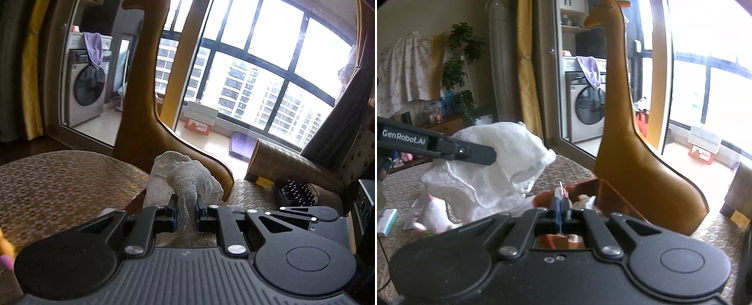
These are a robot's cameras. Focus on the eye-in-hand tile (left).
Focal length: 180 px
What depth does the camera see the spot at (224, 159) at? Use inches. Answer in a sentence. The range from the camera to the spot at (224, 159) is 74 in.
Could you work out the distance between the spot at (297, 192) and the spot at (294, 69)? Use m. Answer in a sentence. From the spot at (297, 192) to the spot at (294, 69) it is 2.11 m.
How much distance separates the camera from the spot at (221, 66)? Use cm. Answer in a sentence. Relative to the camera, the spot at (221, 66) sits at a depth of 209 cm.
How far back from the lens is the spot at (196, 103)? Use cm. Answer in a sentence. The spot at (196, 103) sits 211 cm from the camera.
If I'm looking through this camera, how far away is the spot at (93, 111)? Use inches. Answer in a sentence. Seen from the camera, the spot at (93, 111) lies at a depth of 70 in.
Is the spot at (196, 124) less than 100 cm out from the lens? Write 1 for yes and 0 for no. 0
